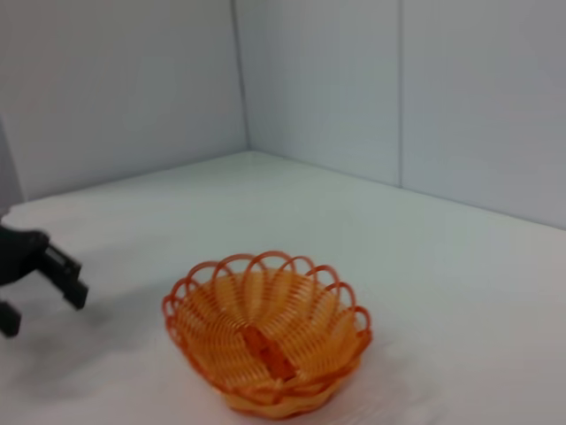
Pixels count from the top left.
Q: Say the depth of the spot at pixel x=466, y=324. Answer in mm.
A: ~392 millimetres
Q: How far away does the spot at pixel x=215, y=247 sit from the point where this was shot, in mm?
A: ~583 millimetres
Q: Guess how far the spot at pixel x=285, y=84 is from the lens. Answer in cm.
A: ~87.9 centimetres
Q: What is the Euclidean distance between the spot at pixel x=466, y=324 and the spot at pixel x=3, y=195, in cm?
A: ~78.7 centimetres
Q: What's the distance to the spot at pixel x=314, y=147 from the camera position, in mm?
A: ~850 millimetres
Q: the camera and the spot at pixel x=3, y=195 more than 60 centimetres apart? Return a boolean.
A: True
